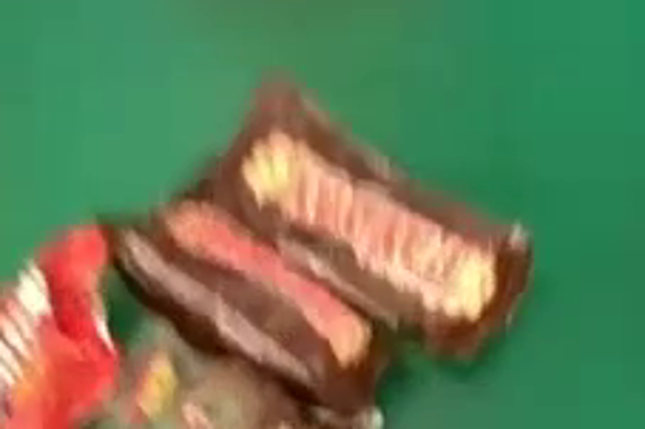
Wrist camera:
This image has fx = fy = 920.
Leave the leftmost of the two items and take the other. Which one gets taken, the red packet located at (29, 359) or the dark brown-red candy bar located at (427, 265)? the dark brown-red candy bar
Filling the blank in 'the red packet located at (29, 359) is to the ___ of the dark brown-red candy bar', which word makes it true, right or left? left
